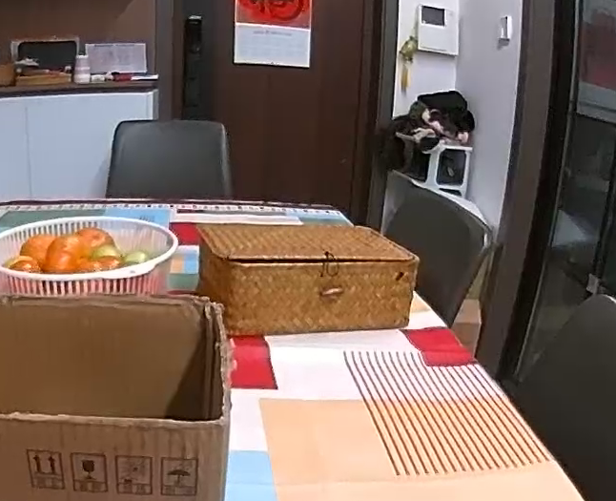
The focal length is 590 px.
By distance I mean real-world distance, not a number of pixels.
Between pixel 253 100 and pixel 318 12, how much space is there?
503 mm

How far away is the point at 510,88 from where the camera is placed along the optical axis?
2.00 metres

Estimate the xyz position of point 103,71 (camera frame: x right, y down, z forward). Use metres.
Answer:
(-0.762, -0.728, 2.142)

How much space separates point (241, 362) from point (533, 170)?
5.457 ft

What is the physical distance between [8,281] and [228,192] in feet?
4.13

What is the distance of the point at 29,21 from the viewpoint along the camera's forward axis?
6.695ft

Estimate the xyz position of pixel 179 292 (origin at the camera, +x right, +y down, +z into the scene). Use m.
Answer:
(-0.172, 0.056, 0.777)

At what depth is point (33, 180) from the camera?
1.98 meters

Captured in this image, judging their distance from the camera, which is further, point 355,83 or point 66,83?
point 355,83

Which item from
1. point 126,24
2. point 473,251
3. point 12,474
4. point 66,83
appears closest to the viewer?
point 12,474

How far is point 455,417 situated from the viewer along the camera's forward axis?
0.56 metres

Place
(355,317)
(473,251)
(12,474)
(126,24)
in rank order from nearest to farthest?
(12,474) → (355,317) → (473,251) → (126,24)

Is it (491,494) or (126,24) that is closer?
(491,494)

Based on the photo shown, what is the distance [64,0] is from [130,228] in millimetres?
1699

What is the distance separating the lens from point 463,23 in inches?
92.18

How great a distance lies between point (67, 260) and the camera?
637 mm

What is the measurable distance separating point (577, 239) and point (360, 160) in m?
1.11

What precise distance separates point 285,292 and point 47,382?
33.9 cm

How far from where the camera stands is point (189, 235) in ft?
3.42

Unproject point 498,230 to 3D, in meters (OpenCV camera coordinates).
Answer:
(0.707, -0.091, 2.103)

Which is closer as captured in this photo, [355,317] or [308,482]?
[308,482]

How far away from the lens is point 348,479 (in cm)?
44.7

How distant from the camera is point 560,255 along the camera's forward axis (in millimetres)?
1908
